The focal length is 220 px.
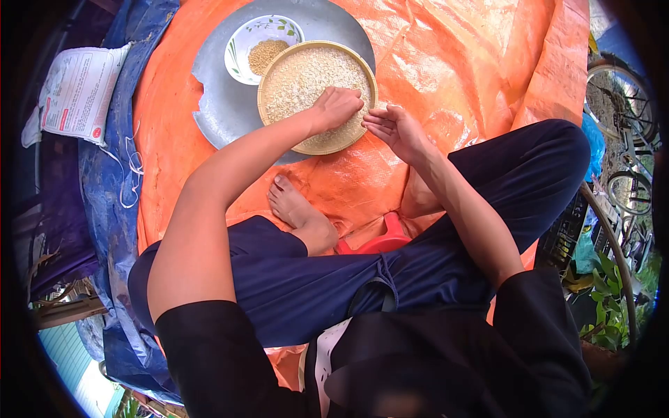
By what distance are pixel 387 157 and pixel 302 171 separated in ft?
0.748

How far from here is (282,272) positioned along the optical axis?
266 millimetres

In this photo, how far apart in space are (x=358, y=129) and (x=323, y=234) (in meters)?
0.262

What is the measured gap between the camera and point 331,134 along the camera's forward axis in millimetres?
486

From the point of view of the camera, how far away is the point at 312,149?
0.487 m

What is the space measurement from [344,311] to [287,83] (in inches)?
18.55

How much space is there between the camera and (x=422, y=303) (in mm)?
303

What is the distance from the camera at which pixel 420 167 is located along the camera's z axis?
336 mm

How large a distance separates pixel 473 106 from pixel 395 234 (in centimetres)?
45.7

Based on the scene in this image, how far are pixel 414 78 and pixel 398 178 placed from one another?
0.288 metres

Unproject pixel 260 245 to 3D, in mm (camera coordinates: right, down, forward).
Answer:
(-126, 67, 308)

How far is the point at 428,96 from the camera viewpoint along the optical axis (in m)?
0.503

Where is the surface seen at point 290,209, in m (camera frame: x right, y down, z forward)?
(-0.129, 0.020, 0.529)

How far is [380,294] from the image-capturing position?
13.30 inches

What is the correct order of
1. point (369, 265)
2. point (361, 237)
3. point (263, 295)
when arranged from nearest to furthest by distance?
point (263, 295), point (369, 265), point (361, 237)

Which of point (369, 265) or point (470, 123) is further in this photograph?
point (470, 123)

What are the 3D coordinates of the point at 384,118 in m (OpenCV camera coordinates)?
(0.084, -0.167, 0.402)

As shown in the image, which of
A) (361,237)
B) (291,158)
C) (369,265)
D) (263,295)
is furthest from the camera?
(361,237)

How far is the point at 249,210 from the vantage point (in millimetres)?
547

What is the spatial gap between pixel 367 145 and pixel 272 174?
264 millimetres

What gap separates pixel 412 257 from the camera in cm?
36.4

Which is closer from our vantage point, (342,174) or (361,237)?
(342,174)

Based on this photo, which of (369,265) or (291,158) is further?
(291,158)
